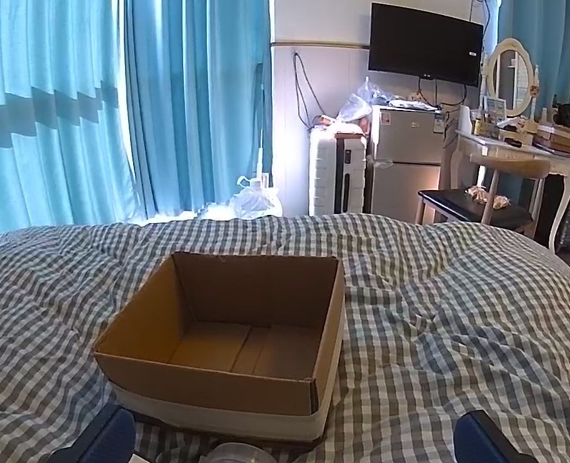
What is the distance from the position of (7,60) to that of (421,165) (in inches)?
81.02

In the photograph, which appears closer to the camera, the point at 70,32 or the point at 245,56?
the point at 70,32

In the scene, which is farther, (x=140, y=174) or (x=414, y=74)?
(x=140, y=174)

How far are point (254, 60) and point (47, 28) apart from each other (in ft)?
4.276

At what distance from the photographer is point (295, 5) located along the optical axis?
6.744ft

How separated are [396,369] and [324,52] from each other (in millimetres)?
2173

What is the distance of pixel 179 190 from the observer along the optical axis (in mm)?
2551

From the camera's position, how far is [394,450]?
0.897 ft

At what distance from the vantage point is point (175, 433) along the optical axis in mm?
360

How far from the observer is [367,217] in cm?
77.2

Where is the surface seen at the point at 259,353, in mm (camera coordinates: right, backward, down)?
(-33, -457, 149)

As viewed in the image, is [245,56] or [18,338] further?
[245,56]

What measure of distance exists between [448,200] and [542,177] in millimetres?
480

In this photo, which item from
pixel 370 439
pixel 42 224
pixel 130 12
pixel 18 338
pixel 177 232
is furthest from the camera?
pixel 130 12

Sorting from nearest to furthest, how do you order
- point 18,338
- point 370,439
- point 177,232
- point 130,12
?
point 370,439 → point 18,338 → point 177,232 → point 130,12

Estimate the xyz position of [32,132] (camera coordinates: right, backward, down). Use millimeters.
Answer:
(-1003, -1280, -444)

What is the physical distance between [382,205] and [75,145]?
5.390 ft

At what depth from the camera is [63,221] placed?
5.076ft

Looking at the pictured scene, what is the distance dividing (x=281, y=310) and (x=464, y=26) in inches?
93.67

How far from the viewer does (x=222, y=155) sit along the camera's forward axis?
2.471m

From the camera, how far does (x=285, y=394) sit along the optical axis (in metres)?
0.289

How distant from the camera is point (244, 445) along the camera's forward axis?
293 mm

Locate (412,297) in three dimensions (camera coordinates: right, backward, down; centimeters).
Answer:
(19.7, -56.6, 9.8)
